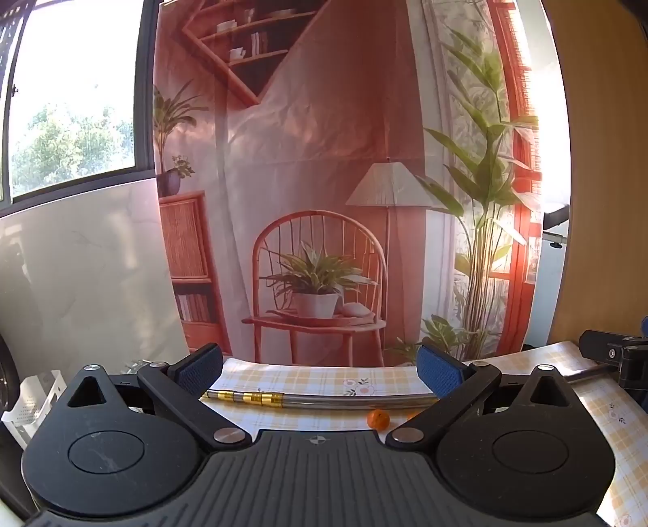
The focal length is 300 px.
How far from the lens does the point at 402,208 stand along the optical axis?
78.9cm

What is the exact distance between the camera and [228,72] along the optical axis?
2.409 ft

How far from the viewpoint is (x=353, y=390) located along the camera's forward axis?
0.571m

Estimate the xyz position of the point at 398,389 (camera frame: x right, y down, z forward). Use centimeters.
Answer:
(16.3, 23.2, 56.0)

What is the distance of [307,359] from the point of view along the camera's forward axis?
99.2cm

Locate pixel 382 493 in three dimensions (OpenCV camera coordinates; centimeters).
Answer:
(1.2, 4.0, 4.3)

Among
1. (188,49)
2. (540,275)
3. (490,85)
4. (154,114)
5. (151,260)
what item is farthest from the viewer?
(151,260)

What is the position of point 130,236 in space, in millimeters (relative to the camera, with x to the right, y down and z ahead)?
(-753, -147, 1048)

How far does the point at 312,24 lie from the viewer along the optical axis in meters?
0.647

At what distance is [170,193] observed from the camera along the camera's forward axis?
34.81 inches

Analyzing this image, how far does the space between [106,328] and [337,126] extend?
1.185 m

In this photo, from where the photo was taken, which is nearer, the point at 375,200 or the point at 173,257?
the point at 375,200

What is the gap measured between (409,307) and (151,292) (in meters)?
1.015

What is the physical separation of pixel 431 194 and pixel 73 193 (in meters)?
1.280

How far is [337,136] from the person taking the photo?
753 mm

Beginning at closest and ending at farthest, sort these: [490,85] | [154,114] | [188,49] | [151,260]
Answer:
[490,85] < [188,49] < [154,114] < [151,260]

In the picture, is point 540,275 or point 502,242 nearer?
point 502,242

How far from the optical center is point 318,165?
0.788 m

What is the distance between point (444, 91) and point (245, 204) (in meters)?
0.654

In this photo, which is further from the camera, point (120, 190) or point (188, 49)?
point (120, 190)

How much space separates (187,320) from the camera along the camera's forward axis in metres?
1.022

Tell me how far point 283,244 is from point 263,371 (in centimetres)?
37.9

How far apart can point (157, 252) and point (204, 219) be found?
1.290 feet
